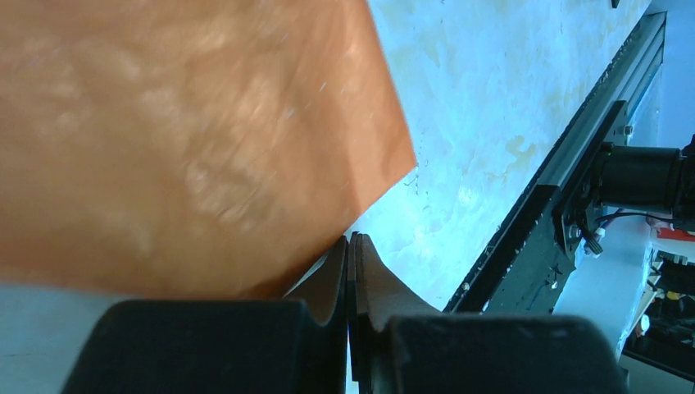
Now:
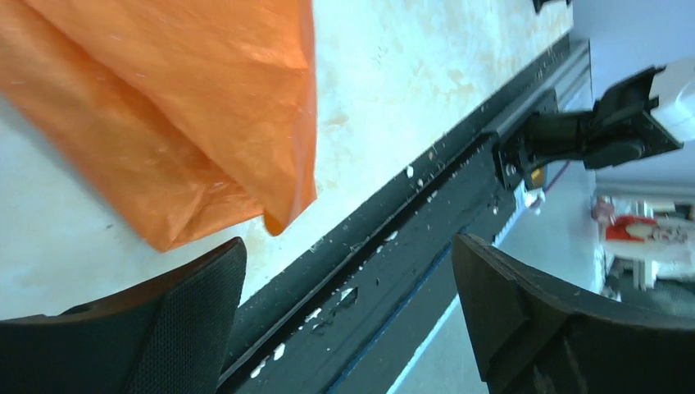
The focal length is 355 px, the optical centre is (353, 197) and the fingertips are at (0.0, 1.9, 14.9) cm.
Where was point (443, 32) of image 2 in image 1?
[502, 93]
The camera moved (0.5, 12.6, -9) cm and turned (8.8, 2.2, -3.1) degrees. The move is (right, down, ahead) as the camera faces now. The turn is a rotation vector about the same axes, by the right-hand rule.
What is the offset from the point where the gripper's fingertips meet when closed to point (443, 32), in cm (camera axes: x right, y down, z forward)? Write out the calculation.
Same point in image 1: (502, 93)
Lens distortion: small
Without the rotation = (502, 93) rotated by (-8.8, -2.2, 3.1) degrees = (486, 159)
Parallax in y = 159 - 32 = 127 px
Pixels from centre = 159 - 197 = -38 px
Depth = (focal length * move down - pixels from centre * move ahead) / parallax = (355 * 12.6 - (-38) * (-9)) / 127 = (4473 - 342) / 127 = 4131 / 127 = 32.5 cm
Right of the camera = (x - centre x) * depth / focal length = (443 - 353) * 32.5 / 355 = 8.2 cm
Down from the camera = (y - centre y) * depth / focal length = (32 - 197) * 32.5 / 355 = -15.1 cm
Offset = (right, down, depth) - fingertips = (8.2, -15.1, 32.5) - (0.0, 1.9, 14.9) = (8.2, -17.0, 17.6) cm
If I closed now, would that point be between the fingertips? no
